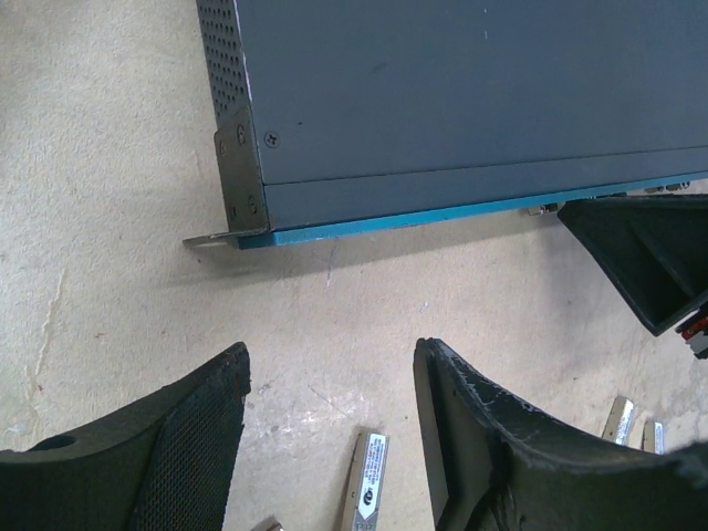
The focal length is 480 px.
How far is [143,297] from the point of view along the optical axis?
17.8 cm

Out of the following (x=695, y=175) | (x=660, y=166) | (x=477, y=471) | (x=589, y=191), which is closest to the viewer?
(x=477, y=471)

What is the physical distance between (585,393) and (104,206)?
0.986 feet

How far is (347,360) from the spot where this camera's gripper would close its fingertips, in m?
0.076

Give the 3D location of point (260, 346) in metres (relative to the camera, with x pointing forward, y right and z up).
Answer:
(0.201, -0.039, -0.034)

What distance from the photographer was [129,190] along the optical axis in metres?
0.176

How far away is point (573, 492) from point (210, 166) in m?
0.173

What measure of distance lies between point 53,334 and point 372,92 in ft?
0.463

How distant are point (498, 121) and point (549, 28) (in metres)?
0.061

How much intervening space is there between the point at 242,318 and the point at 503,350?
155 millimetres

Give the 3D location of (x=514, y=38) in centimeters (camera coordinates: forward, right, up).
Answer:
(21.4, 7.3, 10.3)

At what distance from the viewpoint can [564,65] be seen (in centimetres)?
23.2

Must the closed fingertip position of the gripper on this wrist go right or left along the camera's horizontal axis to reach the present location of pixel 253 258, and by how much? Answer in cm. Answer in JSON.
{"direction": "left", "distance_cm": 3.7}

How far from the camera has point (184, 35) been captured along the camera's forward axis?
0.185m

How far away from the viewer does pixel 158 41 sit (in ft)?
0.591

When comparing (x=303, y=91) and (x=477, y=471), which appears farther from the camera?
(x=303, y=91)

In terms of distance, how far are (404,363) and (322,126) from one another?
0.126 m

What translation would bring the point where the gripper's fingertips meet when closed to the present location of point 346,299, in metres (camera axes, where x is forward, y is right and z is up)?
(0.073, 0.001, 0.010)

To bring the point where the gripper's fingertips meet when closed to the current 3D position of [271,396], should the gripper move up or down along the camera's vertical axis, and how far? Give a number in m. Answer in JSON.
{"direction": "down", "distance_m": 0.030}

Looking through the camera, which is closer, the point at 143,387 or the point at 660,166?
the point at 143,387

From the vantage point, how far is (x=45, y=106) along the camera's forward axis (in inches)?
6.40

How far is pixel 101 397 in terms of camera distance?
171mm

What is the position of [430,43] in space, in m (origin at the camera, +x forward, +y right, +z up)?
(0.190, 0.031, 0.089)

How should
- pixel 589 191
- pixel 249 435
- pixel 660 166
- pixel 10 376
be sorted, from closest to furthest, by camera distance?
pixel 10 376, pixel 249 435, pixel 589 191, pixel 660 166

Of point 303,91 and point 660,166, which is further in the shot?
point 660,166

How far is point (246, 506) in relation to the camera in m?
0.198

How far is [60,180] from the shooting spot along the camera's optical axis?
165 millimetres
